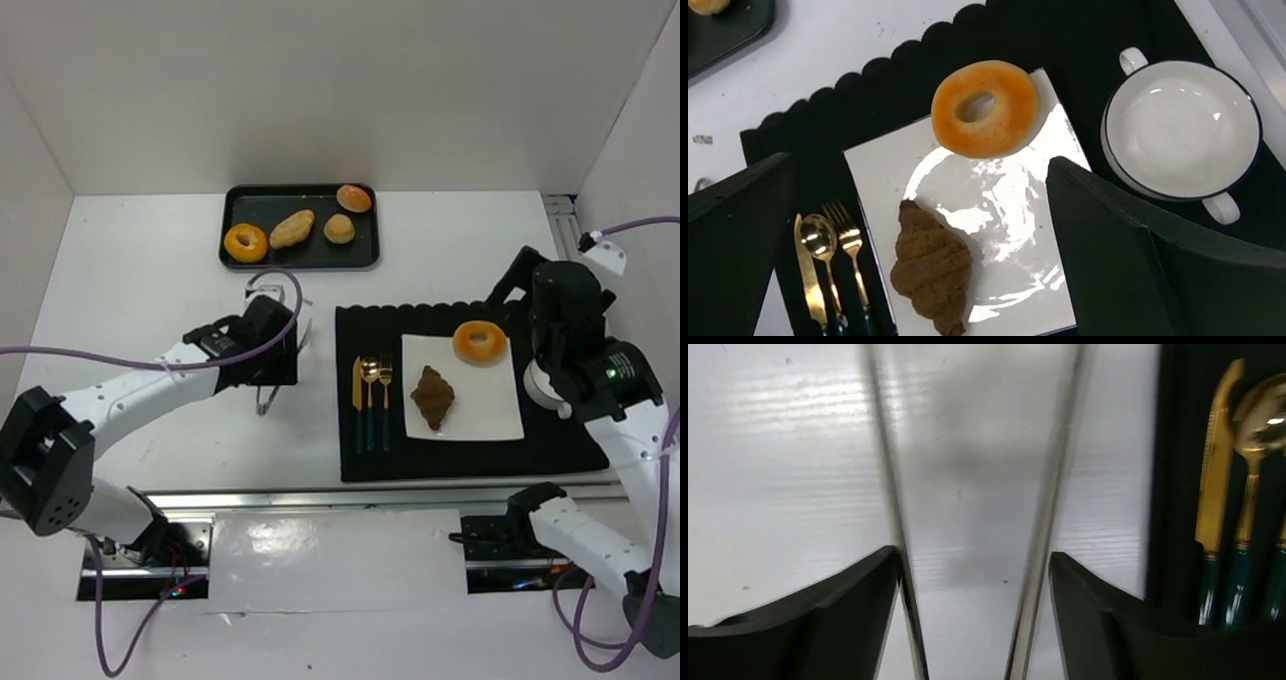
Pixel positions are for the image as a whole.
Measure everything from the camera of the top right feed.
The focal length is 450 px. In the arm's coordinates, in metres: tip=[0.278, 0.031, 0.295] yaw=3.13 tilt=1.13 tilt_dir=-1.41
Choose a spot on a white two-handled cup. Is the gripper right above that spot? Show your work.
White two-handled cup: at (1181, 123)
Where the gripper would land: (1032, 196)
Error right in the image: about 0.122 m
Error up in the image: about 0.056 m
Image right, in the arm's axes = (cos(yaw), sin(yaw)) = (cos(3.13), sin(3.13)) = (-1.000, 0.012)
Image up, in the arm's axes = (-sin(yaw), cos(yaw)) = (-0.012, -1.000)
Move = error right * image right + error up * image up = 0.122 * (-1.000, 0.012) + 0.056 * (-0.012, -1.000) = (-0.123, -0.055) m
New position = tip + move = (0.278, 0.031) + (-0.123, -0.055) = (0.155, -0.024) m
Length of the move = sqrt((-0.123)^2 + (-0.055)^2) = 0.135 m
Lined up (within 0.02 m)? 0.135 >= 0.02, so no
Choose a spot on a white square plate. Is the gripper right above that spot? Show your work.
White square plate: at (1016, 214)
Where the gripper would land: (1032, 196)
Error right in the image: about -0.014 m
Error up in the image: about -0.015 m
Image right, in the arm's axes = (cos(yaw), sin(yaw)) = (cos(3.13), sin(3.13)) = (-1.000, 0.012)
Image up, in the arm's axes = (-sin(yaw), cos(yaw)) = (-0.012, -1.000)
Move = error right * image right + error up * image up = -0.014 * (-1.000, 0.012) + (-0.015) * (-0.012, -1.000) = (0.014, 0.015) m
New position = tip + move = (0.278, 0.031) + (0.014, 0.015) = (0.292, 0.046) m
Length of the move = sqrt(0.014^2 + 0.015^2) = 0.021 m
Lined up (within 0.02 m)? 0.021 >= 0.02, so no
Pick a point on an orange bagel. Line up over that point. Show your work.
Orange bagel: at (985, 108)
Where the gripper would land: (1032, 196)
Error right in the image: about -0.033 m
Error up in the image: about 0.076 m
Image right, in the arm's axes = (cos(yaw), sin(yaw)) = (cos(3.13), sin(3.13)) = (-1.000, 0.012)
Image up, in the arm's axes = (-sin(yaw), cos(yaw)) = (-0.012, -1.000)
Move = error right * image right + error up * image up = -0.033 * (-1.000, 0.012) + 0.076 * (-0.012, -1.000) = (0.032, -0.076) m
New position = tip + move = (0.278, 0.031) + (0.032, -0.076) = (0.310, -0.045) m
Length of the move = sqrt(0.032^2 + (-0.076)^2) = 0.082 m
Lined up already (within 0.02 m)? 0.082 >= 0.02, so no
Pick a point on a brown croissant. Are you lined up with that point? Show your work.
Brown croissant: at (932, 268)
Where the gripper would land: (1032, 196)
Error right in the image: about -0.079 m
Error up in the image: about -0.060 m
Image right, in the arm's axes = (cos(yaw), sin(yaw)) = (cos(3.13), sin(3.13)) = (-1.000, 0.012)
Image up, in the arm's axes = (-sin(yaw), cos(yaw)) = (-0.012, -1.000)
Move = error right * image right + error up * image up = -0.079 * (-1.000, 0.012) + (-0.060) * (-0.012, -1.000) = (0.080, 0.059) m
New position = tip + move = (0.278, 0.031) + (0.080, 0.059) = (0.358, 0.090) m
Length of the move = sqrt(0.080^2 + 0.059^2) = 0.099 m
Lined up (within 0.02 m)? 0.099 >= 0.02, so no
